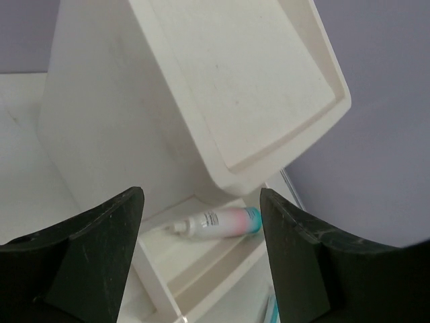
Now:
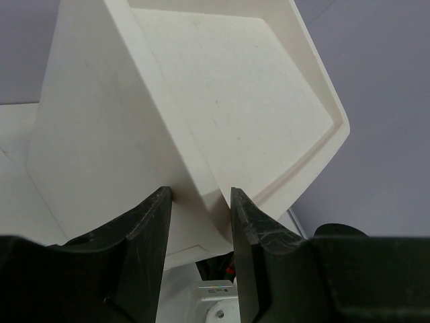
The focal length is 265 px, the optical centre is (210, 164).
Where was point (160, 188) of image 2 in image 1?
moved
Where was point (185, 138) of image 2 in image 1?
[187, 95]
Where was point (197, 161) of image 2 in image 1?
[198, 117]
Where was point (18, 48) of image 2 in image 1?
[26, 14]
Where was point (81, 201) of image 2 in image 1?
[89, 164]
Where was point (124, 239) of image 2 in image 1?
on the gripper
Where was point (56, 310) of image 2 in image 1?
on the gripper
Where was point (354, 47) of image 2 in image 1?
[362, 22]
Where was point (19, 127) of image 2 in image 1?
[28, 96]
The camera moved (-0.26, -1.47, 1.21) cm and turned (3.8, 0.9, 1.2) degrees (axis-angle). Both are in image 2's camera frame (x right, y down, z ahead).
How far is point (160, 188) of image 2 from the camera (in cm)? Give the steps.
Same point in image 1: it moved, so can't triangulate
Estimated depth ≈ 14.1 cm
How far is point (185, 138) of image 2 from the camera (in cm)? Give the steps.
Same point in image 1: (187, 95)
Lens distortion: small
Corrected for the turn = (187, 95) rotated by (-3.8, -0.9, -1.2) degrees = (182, 114)
Disparity in y = 114 - 138 = -24 px
Pixels from centre = 114 - 164 = -50 px
Depth = (focal length × move down - pixels from centre × move ahead) / disparity = (265 × (-1.47) - (-50) × 1.21) / (-24) = (-389.55 - (-60.5)) / (-24) = -329.05 / (-24) = 13.7 cm
